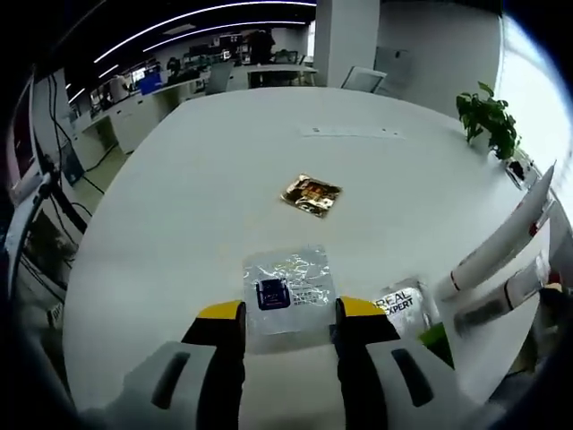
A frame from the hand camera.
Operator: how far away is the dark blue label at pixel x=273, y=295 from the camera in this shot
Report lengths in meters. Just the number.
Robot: 0.12
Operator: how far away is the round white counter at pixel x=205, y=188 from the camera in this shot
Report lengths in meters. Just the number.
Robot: 0.26
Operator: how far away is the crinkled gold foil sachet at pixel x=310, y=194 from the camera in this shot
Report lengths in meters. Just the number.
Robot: 0.25
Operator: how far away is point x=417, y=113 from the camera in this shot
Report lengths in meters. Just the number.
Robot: 0.68
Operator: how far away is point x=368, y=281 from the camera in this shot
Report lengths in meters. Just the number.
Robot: 0.17
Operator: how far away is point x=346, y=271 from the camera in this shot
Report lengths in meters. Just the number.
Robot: 0.18
